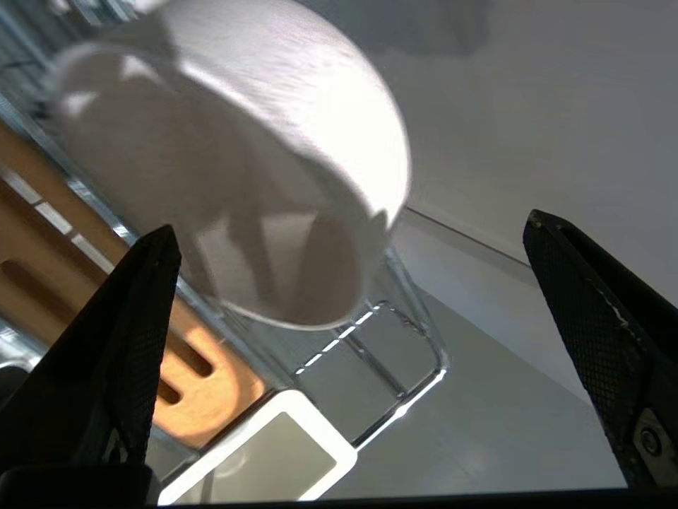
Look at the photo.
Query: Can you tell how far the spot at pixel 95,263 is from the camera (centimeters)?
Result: 15.6
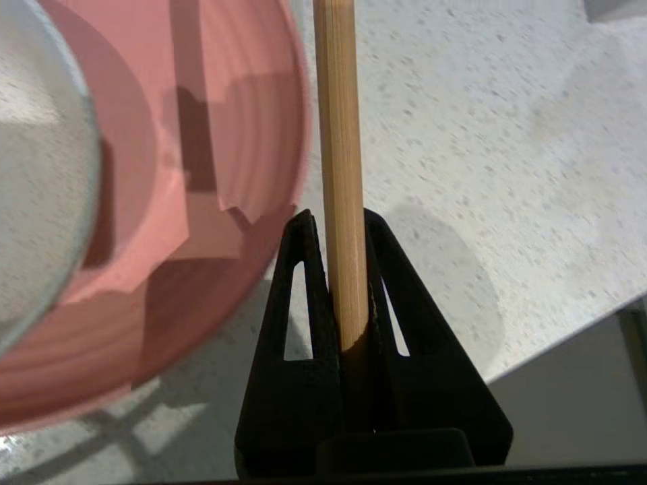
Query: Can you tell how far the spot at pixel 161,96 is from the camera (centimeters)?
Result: 17.1
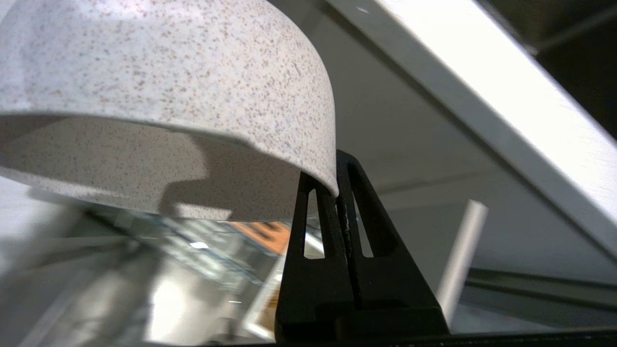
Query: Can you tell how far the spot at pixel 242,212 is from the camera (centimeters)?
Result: 19.2
